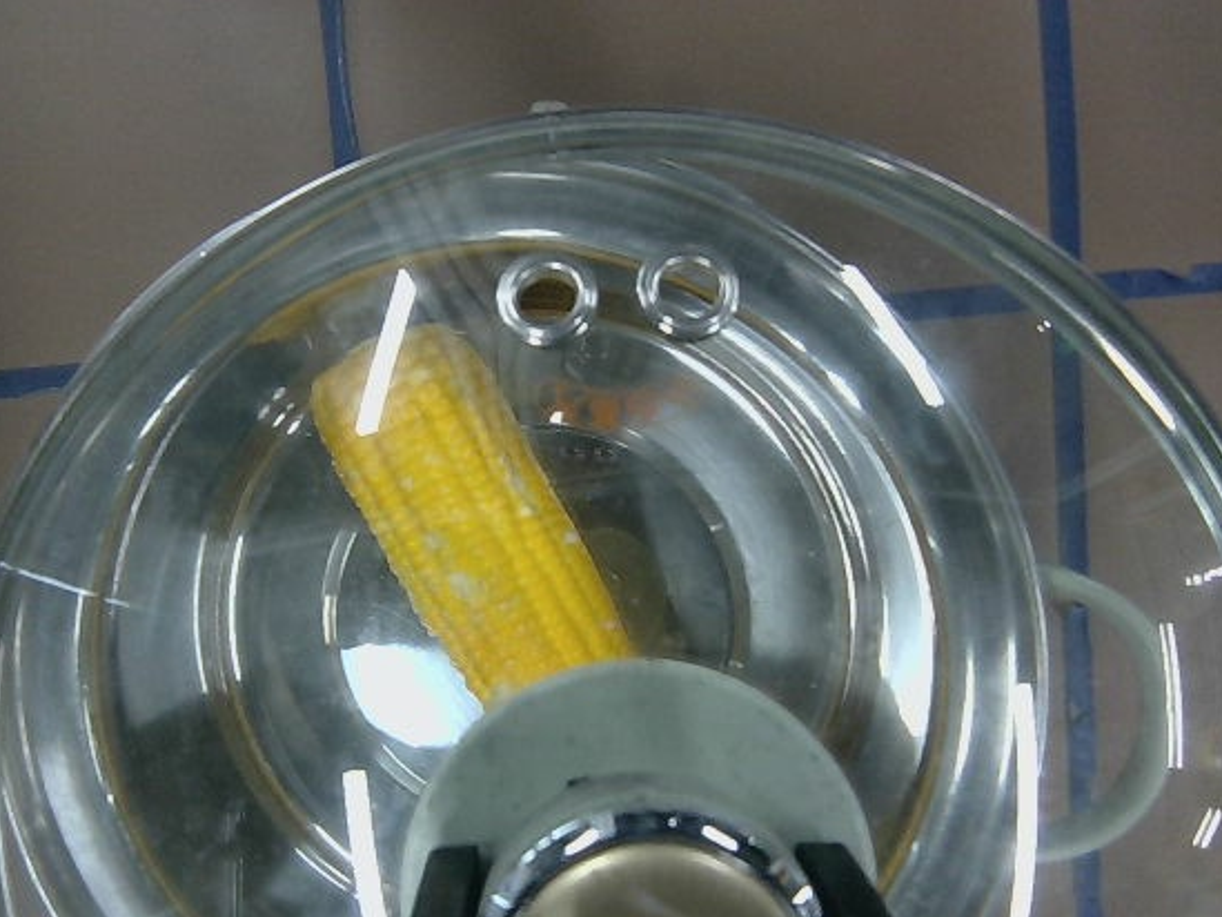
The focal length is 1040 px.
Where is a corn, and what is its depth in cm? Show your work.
Pixel: (479, 539)
Endpoints: (387, 559), (544, 474)
Size in pixels = sqrt((544 - 387)^2 + (559 - 474)^2) = 179 px
Real size: about 4.6 cm
Distance = focal length * real size / size in pixels = 1040 * 4.6 / 179 = 26.7 cm
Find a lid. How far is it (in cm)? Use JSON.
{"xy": [248, 622], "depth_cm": 27.0}
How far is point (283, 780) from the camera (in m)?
0.275
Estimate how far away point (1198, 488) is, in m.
0.194
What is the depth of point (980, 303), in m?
0.347
